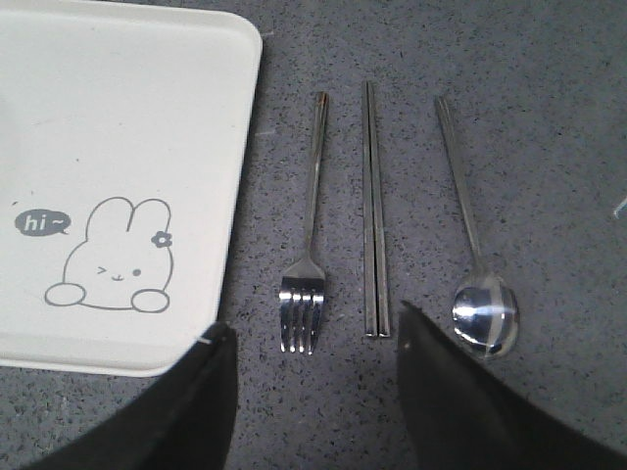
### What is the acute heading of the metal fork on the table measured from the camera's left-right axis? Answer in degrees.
88

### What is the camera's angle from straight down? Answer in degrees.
27

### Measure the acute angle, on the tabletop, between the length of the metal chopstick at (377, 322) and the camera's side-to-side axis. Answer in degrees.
88

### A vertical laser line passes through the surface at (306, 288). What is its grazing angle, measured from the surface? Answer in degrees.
84

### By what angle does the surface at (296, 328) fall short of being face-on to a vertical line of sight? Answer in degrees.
21

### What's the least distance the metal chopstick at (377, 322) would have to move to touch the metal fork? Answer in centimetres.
2.4

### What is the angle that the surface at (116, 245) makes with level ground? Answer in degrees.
0

